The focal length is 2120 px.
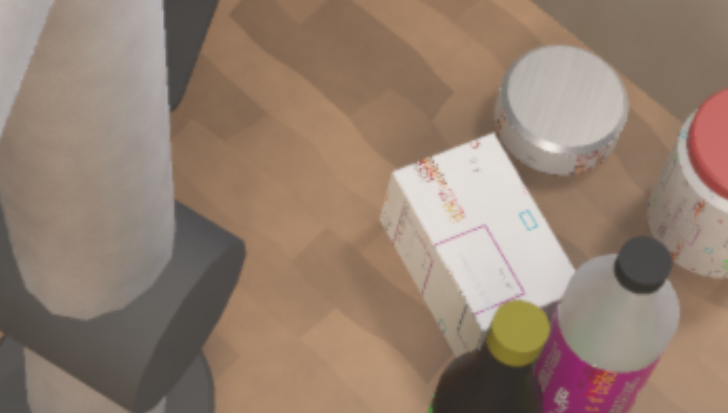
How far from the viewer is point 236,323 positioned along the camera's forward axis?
133.1cm

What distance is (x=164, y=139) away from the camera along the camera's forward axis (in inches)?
37.18

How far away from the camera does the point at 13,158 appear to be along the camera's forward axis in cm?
90.9

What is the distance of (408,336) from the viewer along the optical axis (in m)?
1.340
